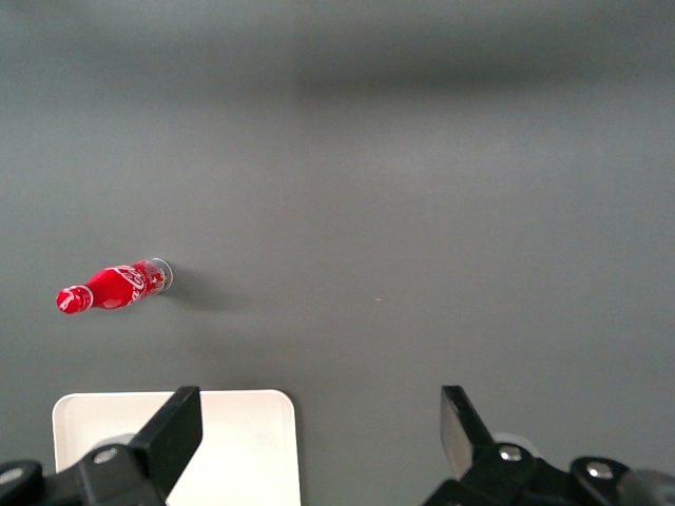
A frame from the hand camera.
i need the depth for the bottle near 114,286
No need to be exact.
0.48 meters
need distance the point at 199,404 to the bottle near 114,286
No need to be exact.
0.40 meters
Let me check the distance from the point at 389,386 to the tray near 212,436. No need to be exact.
0.29 meters
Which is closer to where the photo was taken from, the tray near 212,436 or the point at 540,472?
The point at 540,472
